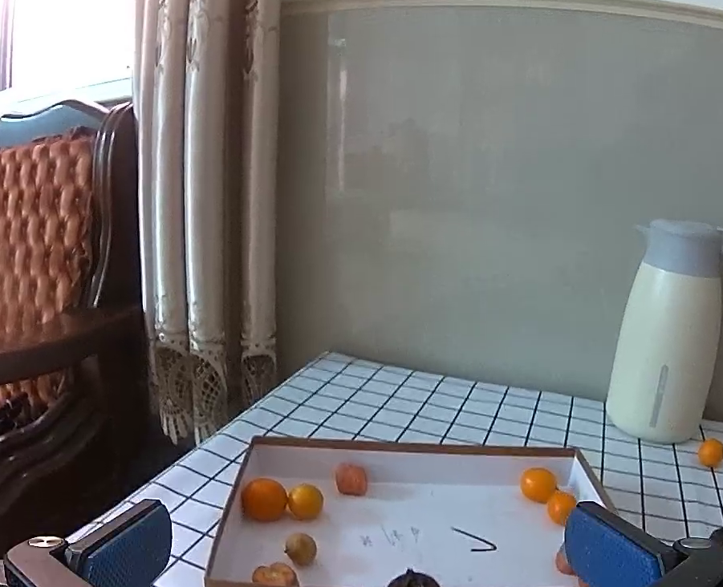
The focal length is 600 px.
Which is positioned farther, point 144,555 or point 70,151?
point 70,151

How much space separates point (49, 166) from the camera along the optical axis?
0.931m

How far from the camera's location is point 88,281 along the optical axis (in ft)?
2.957

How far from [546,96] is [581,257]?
0.223 metres

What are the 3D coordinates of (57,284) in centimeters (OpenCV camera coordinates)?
(-49.8, -2.6, 89.8)

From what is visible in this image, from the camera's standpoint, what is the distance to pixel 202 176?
80.2cm

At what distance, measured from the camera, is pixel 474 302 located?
842 millimetres

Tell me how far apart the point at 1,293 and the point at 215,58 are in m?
0.583

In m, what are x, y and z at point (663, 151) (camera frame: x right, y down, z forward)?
(0.392, -0.196, 0.705)

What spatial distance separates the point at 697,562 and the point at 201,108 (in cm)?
81.1

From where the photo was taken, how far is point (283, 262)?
0.941m

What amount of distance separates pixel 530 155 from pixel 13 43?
1.287 m

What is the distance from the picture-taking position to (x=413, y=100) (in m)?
0.820

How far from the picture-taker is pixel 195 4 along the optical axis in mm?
753

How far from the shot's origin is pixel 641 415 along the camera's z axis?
26.10 inches

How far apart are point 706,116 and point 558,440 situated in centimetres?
46.7

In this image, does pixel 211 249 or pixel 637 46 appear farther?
pixel 211 249

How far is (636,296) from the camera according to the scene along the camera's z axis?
67.4cm

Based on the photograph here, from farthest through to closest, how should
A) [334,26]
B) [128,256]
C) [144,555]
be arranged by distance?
[128,256] > [334,26] > [144,555]

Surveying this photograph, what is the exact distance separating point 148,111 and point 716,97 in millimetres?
788

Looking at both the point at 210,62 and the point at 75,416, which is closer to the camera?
the point at 210,62

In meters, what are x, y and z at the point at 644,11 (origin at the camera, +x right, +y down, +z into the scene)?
(0.370, -0.387, 0.676)

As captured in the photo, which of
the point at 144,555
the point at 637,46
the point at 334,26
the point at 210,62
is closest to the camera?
the point at 144,555
